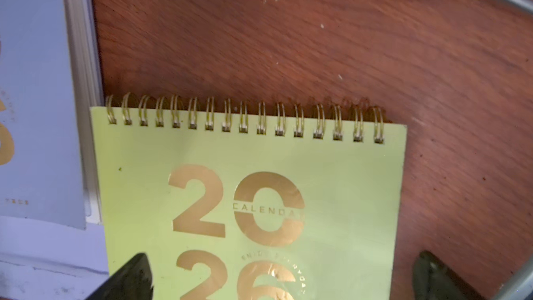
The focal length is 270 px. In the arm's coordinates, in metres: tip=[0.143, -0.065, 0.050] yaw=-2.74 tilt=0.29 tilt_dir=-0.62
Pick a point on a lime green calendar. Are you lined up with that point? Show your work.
Lime green calendar: pixel (256, 202)
Spot straight below the gripper: (297, 222)
Error right in the picture: about -0.019 m
Error up in the picture: about 0.007 m
Picture right, in the arm's axes = (cos(yaw), sin(yaw)) = (cos(-2.74), sin(-2.74)) = (-0.920, -0.391)
Picture up, in the arm's axes = (-sin(yaw), cos(yaw)) = (0.391, -0.920)
Move = error right * picture right + error up * picture up = -0.019 * (-0.920, -0.391) + 0.007 * (0.391, -0.920) = (0.020, 0.001) m
Target = tip + move = (0.143, -0.065) + (0.020, 0.001) = (0.163, -0.064) m
Length of the move = sqrt(0.020^2 + 0.001^2) = 0.02002 m
Lined up (within 0.02 m)? 0.02002 >= 0.02, so no
